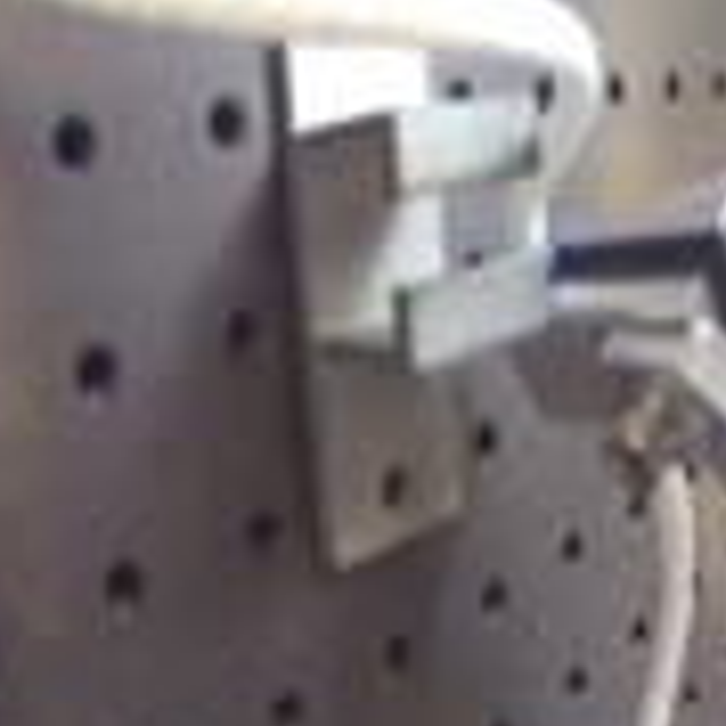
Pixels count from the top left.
Question: Estimate depth: the fixture near (403, 240). (in centimeters) Reply in plain English.
Answer: Roughly 14.6 cm from the viewpoint.

Question: delta depth the surface at (273, 191) vs the surface at (20, 191), in centimeters? Reply in plain English.
Answer: by 2.4 cm

Question: Looking at this photo, what's the depth of the surface at (110, 314), in centimeters? Reply in plain English.
Answer: I'd say 12.0 cm.

